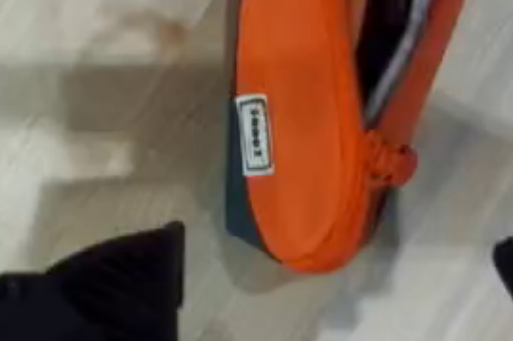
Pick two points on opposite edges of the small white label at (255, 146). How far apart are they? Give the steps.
True size ≈ 3.7 cm
Endpoints: (250, 97), (259, 174)
Size in pixels = √((259 - 250)² + (174 - 97)²) = 78 px
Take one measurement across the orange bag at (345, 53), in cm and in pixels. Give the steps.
True size ≈ 9.2 cm
Endpoints: (236, 37), (436, 68)
Size in pixels = √((436 - 236)² + (68 - 37)²) = 202 px
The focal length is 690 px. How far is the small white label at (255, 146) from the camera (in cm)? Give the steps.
Distance = focal length × true size / size in pixels = 690 × 3.7 / 78 = 32.7 cm
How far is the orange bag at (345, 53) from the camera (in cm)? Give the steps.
Distance = focal length × true size / size in pixels = 690 × 9.2 / 202 = 31.4 cm
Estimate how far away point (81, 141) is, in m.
0.353
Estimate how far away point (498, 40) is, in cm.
38.2
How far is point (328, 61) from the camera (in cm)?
29.1
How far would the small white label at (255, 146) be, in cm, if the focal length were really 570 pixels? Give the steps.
Distance = focal length × true size / size in pixels = 570 × 3.7 / 78 = 27.0 cm
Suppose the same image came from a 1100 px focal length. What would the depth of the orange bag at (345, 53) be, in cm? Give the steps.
Distance = focal length × true size / size in pixels = 1100 × 9.2 / 202 = 50.1 cm
